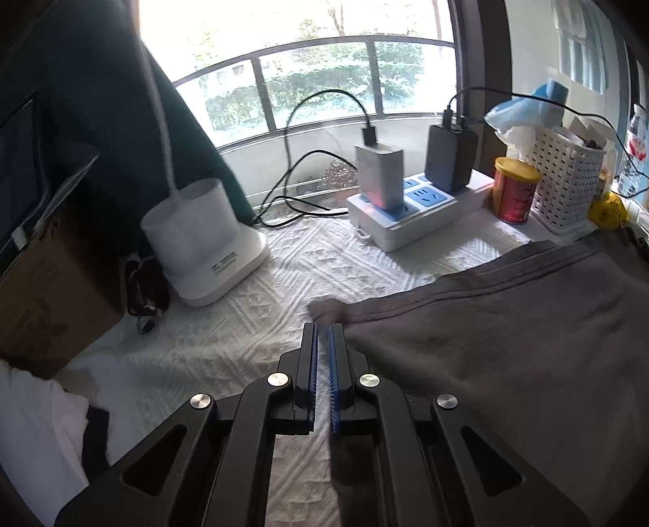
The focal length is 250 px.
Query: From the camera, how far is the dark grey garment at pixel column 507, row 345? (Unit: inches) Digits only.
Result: 5.1
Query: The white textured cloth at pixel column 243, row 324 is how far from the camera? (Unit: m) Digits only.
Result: 0.182
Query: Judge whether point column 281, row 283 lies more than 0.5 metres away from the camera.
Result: No
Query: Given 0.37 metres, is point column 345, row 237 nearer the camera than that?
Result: Yes
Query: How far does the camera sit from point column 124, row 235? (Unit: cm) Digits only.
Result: 22.3
